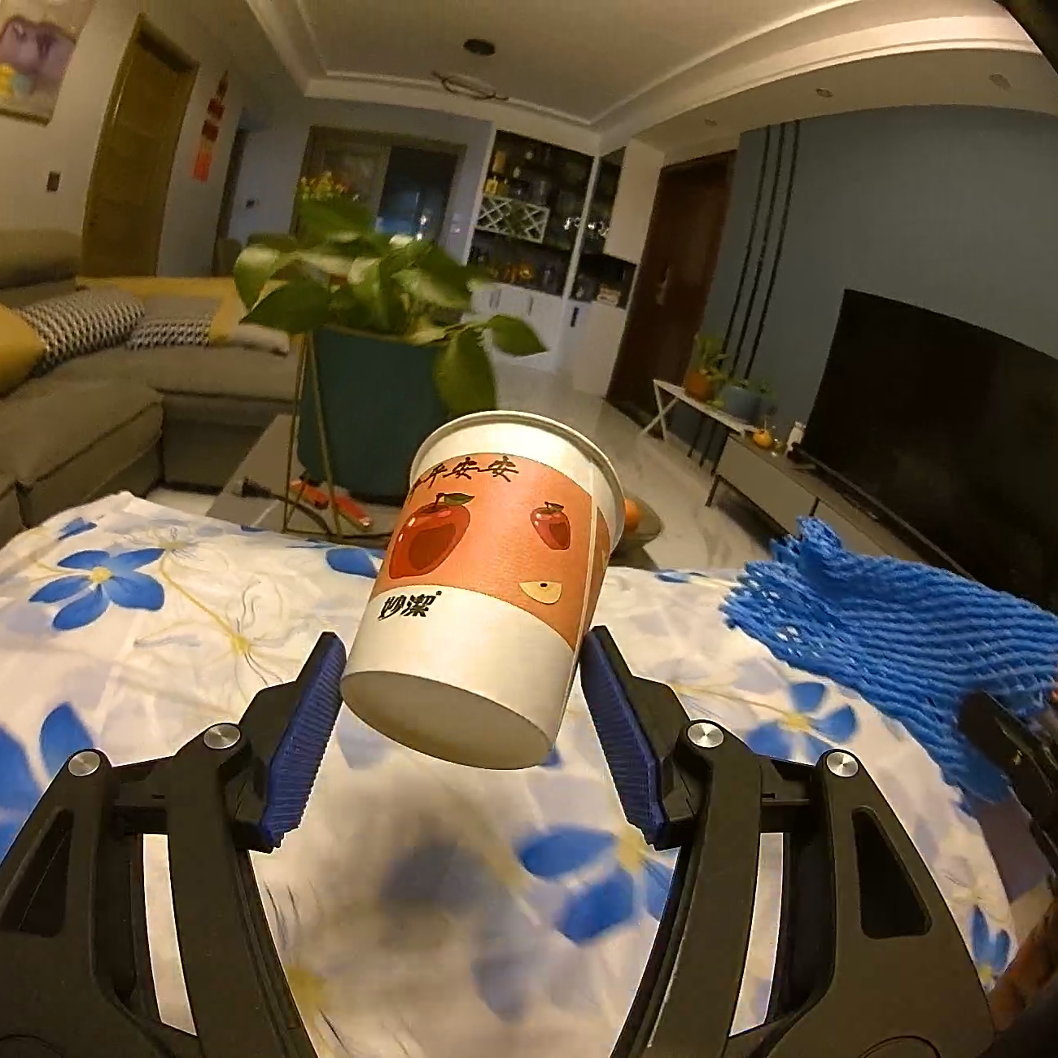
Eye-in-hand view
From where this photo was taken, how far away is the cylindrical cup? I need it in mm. Maybe 96 millimetres.
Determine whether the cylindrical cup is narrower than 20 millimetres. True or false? false
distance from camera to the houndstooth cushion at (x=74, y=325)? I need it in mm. It's roughly 1187 millimetres from the lens.
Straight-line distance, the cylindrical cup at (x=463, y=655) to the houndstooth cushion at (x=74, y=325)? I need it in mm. Roughly 1843 millimetres in a straight line.
